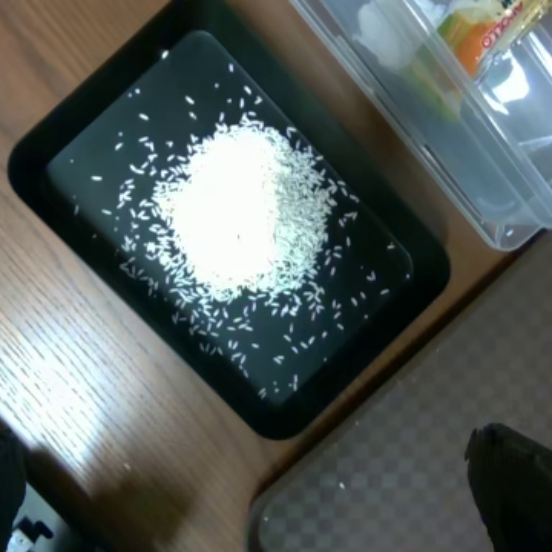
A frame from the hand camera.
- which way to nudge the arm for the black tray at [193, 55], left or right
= left
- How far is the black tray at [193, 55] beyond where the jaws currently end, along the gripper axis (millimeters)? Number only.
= 326
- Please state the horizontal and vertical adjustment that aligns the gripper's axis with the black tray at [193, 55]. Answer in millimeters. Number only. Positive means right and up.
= [-37, 57]
